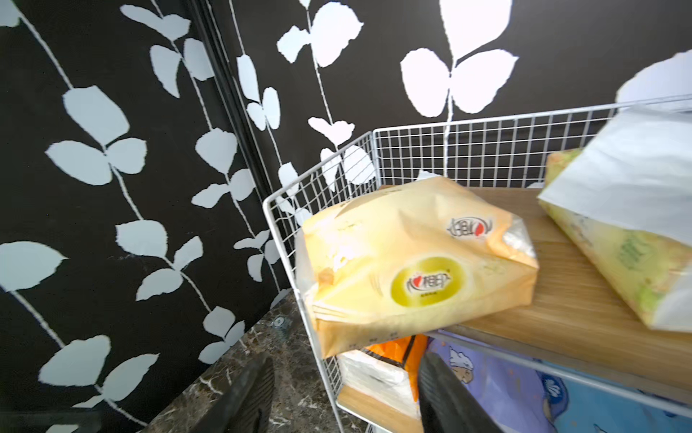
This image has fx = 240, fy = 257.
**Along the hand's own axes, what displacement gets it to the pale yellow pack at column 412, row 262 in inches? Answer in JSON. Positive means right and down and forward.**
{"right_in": 1.3, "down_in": -0.7, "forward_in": 1.4}

